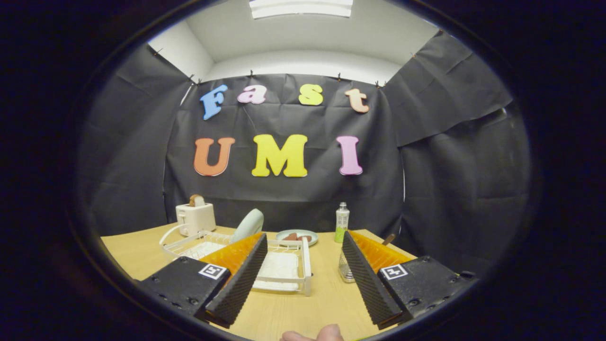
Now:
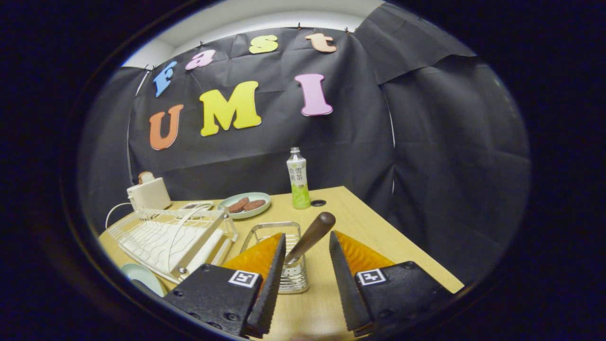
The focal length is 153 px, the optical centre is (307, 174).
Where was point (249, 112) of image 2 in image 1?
[298, 164]
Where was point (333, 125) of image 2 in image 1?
[360, 182]
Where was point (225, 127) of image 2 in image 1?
[276, 172]
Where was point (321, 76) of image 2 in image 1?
[356, 138]
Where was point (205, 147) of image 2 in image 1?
[254, 186]
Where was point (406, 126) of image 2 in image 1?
[415, 184]
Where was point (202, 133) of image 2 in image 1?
[253, 173]
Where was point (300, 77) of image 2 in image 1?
[340, 138]
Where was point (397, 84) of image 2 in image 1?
[413, 148]
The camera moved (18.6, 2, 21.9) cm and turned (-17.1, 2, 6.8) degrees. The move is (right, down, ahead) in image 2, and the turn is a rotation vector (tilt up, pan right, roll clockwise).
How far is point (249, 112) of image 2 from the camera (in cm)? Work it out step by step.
In image 1: (298, 164)
Lens distortion: too large to triangulate
Estimated depth ≈ 69.7 cm
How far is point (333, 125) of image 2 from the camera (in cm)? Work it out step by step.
In image 1: (360, 182)
Lens distortion: too large to triangulate
Estimated depth ≈ 76.7 cm
